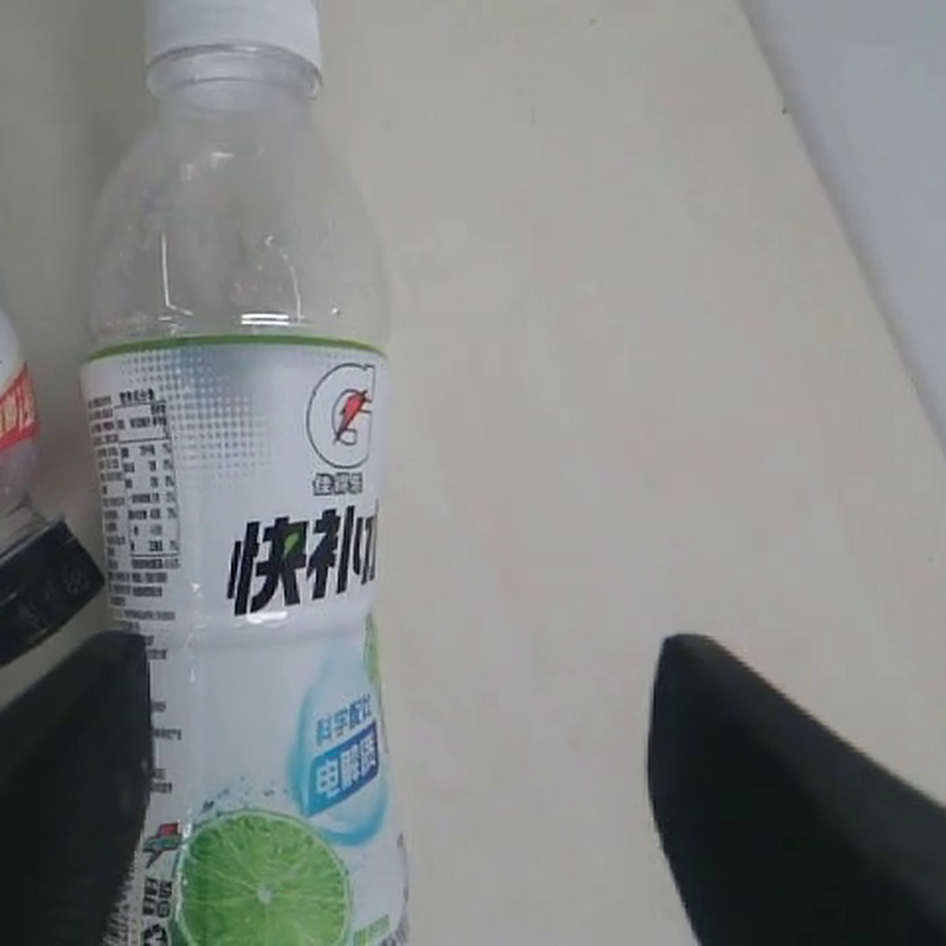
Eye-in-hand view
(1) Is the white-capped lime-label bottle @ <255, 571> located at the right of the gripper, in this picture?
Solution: no
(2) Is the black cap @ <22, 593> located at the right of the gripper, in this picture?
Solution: no
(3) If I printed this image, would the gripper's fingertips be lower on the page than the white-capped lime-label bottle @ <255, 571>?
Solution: yes
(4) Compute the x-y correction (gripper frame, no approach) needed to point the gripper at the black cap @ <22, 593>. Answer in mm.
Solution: left 77; down 26
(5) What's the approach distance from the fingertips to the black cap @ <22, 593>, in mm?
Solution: 75
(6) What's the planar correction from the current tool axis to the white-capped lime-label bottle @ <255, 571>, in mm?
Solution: left 30; down 20
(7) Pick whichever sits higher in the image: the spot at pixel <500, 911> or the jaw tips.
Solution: the jaw tips
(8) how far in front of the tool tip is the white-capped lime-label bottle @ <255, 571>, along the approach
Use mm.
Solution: 72
